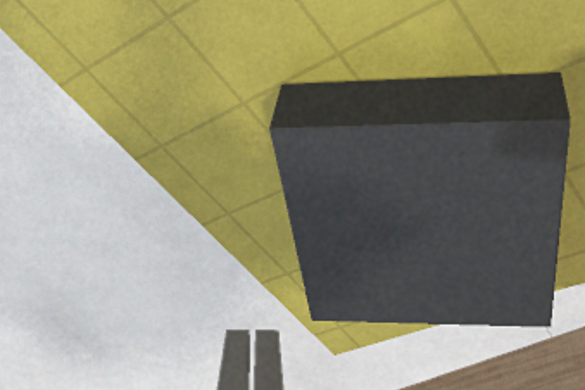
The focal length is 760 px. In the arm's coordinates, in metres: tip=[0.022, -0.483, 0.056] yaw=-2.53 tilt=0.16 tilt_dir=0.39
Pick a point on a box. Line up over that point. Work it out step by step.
Box: at (427, 197)
Going straight down, the gripper lands at: (324, 28)
Offset right in the image: about 0.036 m
Offset up in the image: about -0.040 m
Image right, in the arm's axes = (cos(yaw), sin(yaw)) = (cos(-2.53), sin(-2.53)) = (-0.819, -0.574)
Image up, in the arm's axes = (-sin(yaw), cos(yaw)) = (0.574, -0.819)
Move = offset right * image right + offset up * image up = 0.036 * (-0.819, -0.574) + (-0.040) * (0.574, -0.819) = (-0.052, 0.012) m
Target = tip + move = (0.022, -0.483) + (-0.052, 0.012) = (-0.030, -0.471) m
Length of the move = sqrt((-0.052)^2 + 0.012^2) = 0.053 m
Already lined up (within 0.02 m)? 0.053 >= 0.02, so no
